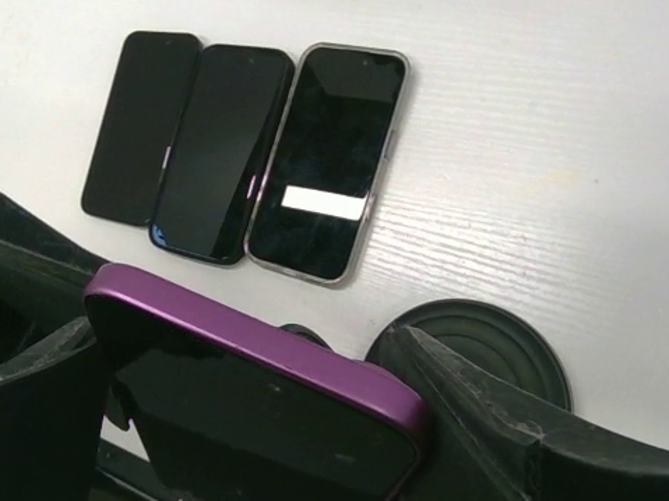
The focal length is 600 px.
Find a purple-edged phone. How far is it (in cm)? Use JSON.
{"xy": [285, 431], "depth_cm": 11.9}
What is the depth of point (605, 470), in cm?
6.1
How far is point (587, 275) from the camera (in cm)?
32.2
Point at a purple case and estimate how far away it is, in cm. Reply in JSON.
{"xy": [355, 383], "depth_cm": 10.4}
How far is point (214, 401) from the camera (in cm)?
12.1
